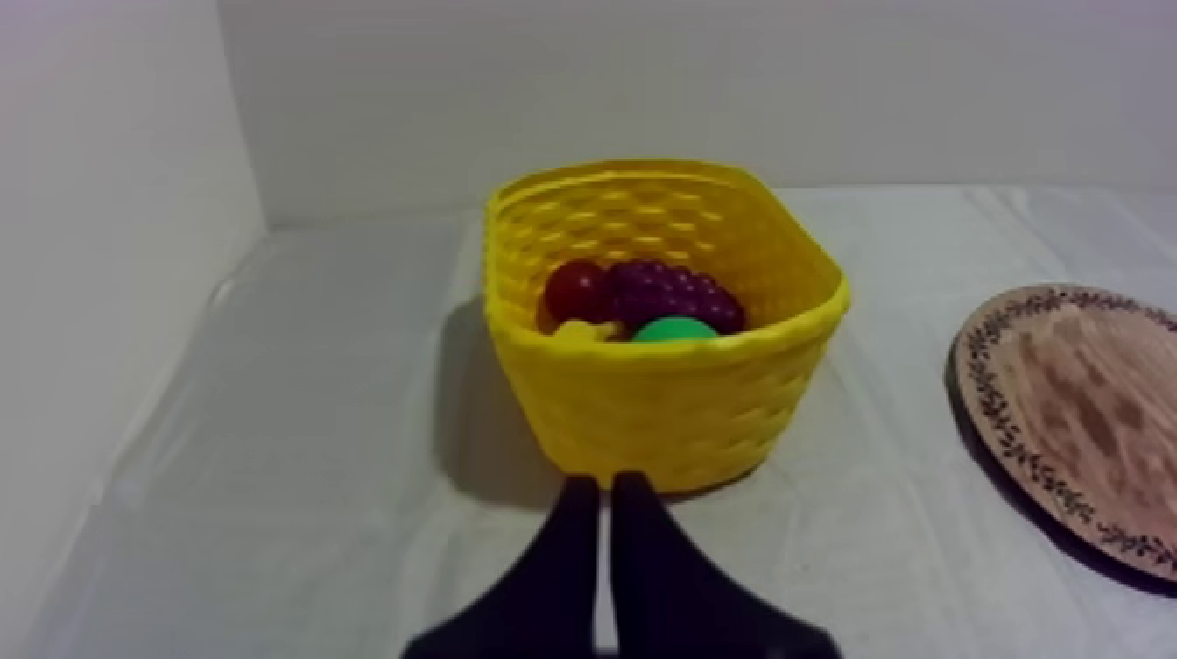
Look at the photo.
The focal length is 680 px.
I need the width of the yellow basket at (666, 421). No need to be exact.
Width-wise, the yellow basket at (666, 421) comes in at 165 mm.
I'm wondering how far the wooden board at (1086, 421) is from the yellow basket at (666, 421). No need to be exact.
The segment joining the yellow basket at (666, 421) and the wooden board at (1086, 421) has a length of 298 mm.
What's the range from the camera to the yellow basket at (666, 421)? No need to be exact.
From where the picture was taken, the yellow basket at (666, 421) is about 318 mm away.
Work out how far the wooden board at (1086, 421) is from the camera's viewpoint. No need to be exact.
Looking through the camera, the wooden board at (1086, 421) is about 358 mm away.
